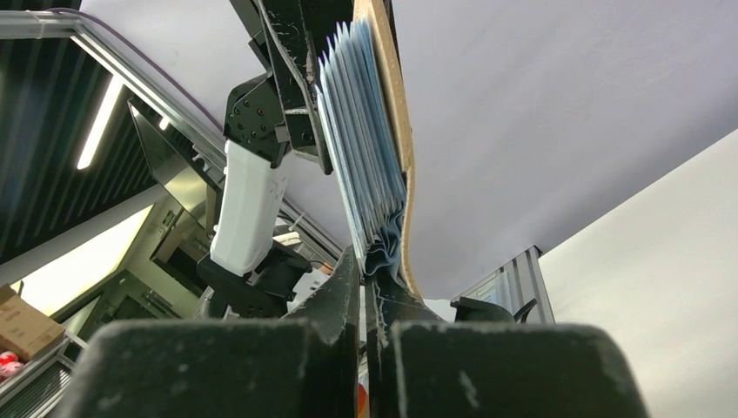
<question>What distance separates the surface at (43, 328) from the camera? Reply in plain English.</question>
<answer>Approximately 2.81 meters.</answer>
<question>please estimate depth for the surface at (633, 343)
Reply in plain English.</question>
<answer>About 0.40 meters from the camera.</answer>
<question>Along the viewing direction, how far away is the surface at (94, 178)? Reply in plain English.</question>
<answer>3.57 meters or so.</answer>
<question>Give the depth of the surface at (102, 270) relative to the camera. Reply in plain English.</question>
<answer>Approximately 4.45 meters.</answer>
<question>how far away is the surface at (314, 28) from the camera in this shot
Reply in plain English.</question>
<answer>About 0.20 meters from the camera.</answer>
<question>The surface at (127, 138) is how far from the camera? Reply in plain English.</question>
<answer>Its depth is about 3.58 meters.</answer>
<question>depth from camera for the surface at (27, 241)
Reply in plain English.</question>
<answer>About 3.34 meters from the camera.</answer>
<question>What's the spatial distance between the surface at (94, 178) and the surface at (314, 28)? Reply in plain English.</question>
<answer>Around 4.26 meters, point to point.</answer>
